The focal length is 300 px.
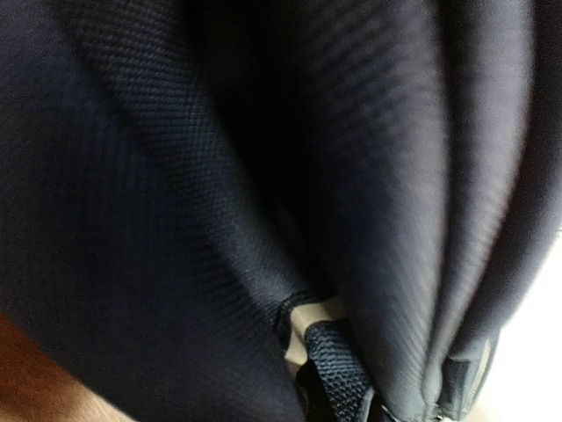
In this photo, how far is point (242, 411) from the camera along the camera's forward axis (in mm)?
59
